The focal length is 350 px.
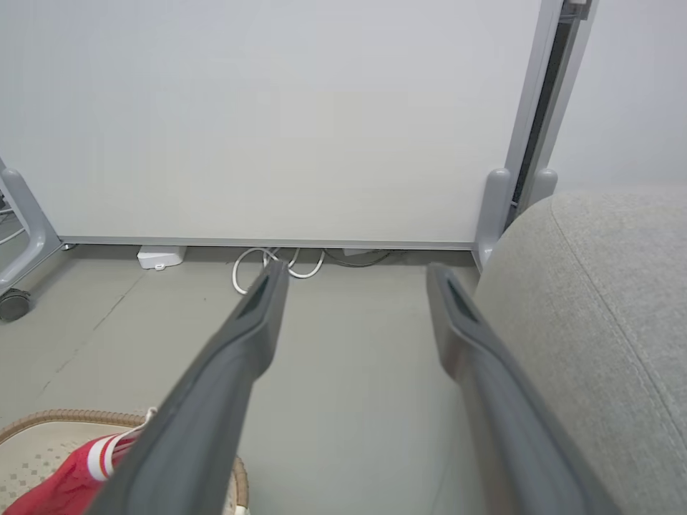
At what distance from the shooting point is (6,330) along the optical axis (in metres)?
0.701

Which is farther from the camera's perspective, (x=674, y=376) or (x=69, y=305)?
(x=69, y=305)

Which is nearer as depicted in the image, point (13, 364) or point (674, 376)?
point (674, 376)

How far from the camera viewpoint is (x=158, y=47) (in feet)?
1.792

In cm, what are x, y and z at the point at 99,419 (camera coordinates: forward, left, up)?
(37.4, 25.8, -17.2)

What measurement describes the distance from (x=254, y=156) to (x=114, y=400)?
18.44 inches

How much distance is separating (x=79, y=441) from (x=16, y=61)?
0.623 m

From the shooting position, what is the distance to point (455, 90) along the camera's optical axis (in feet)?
1.772

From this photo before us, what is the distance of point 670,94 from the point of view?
0.499 metres

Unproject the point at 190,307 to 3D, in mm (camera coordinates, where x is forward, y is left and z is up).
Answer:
(724, 311, -102)

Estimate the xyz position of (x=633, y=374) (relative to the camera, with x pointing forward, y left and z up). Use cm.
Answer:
(18.5, -16.3, -6.6)

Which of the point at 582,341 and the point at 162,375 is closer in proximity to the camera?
the point at 582,341

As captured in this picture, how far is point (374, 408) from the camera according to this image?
532 mm

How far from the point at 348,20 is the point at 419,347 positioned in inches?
20.98

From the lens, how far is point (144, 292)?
76.8cm

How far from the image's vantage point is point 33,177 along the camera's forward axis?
0.722 m

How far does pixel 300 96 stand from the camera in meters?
0.572

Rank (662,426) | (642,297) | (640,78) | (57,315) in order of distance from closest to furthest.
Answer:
1. (662,426)
2. (642,297)
3. (640,78)
4. (57,315)

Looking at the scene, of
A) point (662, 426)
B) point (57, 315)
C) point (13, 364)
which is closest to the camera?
point (662, 426)

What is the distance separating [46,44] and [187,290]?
488 mm

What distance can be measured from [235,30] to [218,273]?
1.600 ft

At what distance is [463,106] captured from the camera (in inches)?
21.86

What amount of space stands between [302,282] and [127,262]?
44.4cm
